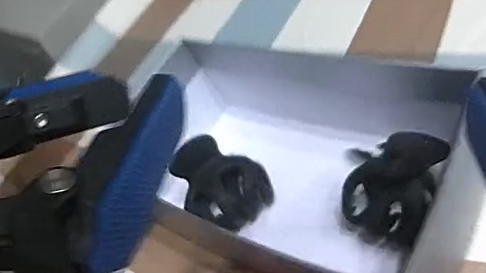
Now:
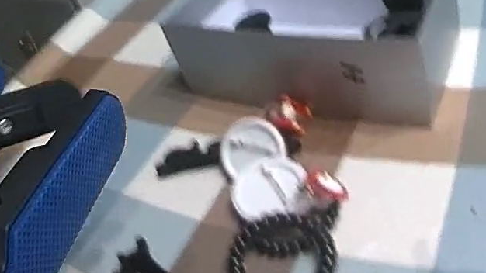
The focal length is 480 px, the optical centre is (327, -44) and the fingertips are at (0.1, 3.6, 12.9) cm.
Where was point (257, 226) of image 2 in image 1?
out of view
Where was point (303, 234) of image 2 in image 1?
out of view
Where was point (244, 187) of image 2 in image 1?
out of view
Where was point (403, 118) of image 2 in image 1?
out of view
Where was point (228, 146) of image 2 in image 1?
out of view
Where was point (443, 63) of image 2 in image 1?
[465, 226]
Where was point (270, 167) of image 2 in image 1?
out of view
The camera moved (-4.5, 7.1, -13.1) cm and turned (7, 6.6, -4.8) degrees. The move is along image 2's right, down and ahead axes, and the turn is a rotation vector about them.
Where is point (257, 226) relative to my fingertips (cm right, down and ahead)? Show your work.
Same point in image 1: out of view, so can't triangulate
Depth ≈ 20.6 cm
Right of the camera ≈ -3.4 cm
Down from the camera ≈ 13.2 cm
From the fingertips = (right, down, depth) − fingertips = (-3.4, 13.2, 20.6) − (0.1, 3.6, 12.9) = (-3.5, 9.6, 7.7) cm
Would closing now pinch that exact spot? no
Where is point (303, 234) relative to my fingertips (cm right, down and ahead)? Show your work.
Same point in image 1: out of view, so can't triangulate
Depth ≈ 20.1 cm
Right of the camera ≈ -1.1 cm
Down from the camera ≈ 13.3 cm
From the fingertips = (right, down, depth) − fingertips = (-1.1, 13.3, 20.1) − (0.1, 3.6, 12.9) = (-1.2, 9.7, 7.2) cm
Would closing now pinch that exact spot? no
